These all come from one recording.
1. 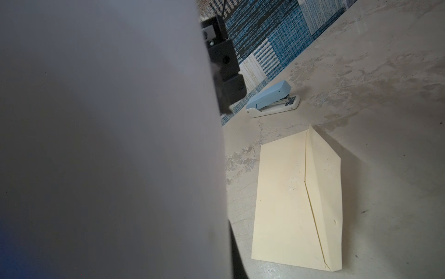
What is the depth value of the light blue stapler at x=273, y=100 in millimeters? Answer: 415 mm.
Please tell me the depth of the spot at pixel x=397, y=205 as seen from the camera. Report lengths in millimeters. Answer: 182 mm.
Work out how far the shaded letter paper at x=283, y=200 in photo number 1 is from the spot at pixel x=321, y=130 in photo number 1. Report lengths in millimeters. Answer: 148 mm.
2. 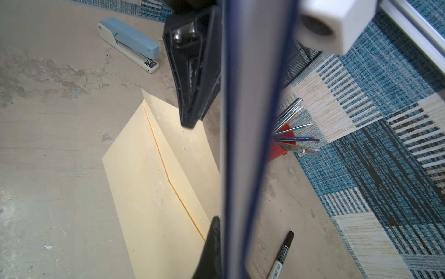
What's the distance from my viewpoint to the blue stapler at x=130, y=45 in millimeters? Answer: 391 mm.
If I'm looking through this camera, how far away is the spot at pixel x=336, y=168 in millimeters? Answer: 527 mm.
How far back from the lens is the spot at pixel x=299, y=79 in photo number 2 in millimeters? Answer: 564 mm.
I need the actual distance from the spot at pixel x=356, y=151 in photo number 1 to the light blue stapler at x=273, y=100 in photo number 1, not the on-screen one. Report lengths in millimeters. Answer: 217 mm.
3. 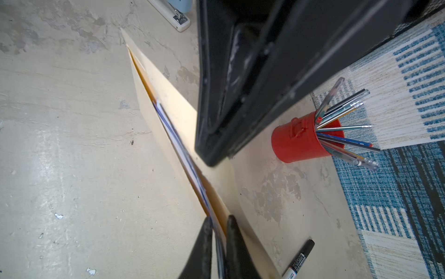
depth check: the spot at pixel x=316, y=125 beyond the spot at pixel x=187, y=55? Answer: Nope.
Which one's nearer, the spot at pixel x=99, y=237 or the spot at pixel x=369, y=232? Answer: The spot at pixel x=99, y=237.
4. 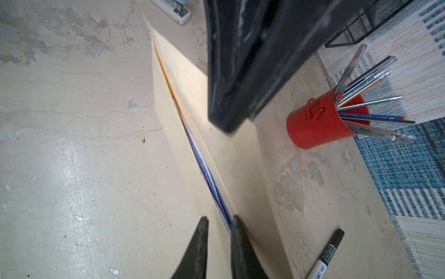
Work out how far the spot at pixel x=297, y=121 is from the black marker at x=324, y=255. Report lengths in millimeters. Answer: 256 mm.
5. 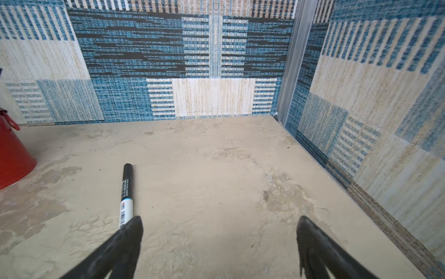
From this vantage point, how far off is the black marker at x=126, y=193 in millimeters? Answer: 243 mm.
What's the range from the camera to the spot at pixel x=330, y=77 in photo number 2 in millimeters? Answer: 494 mm.
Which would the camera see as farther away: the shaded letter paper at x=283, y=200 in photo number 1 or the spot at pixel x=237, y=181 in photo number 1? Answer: The spot at pixel x=237, y=181 in photo number 1.
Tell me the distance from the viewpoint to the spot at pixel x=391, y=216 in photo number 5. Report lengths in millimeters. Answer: 250 mm.
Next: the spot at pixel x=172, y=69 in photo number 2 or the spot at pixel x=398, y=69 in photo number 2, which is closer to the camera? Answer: The spot at pixel x=172, y=69 in photo number 2.
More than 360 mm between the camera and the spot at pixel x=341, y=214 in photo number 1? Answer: Nope.
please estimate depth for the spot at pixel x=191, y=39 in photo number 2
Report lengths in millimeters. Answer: 130 mm.
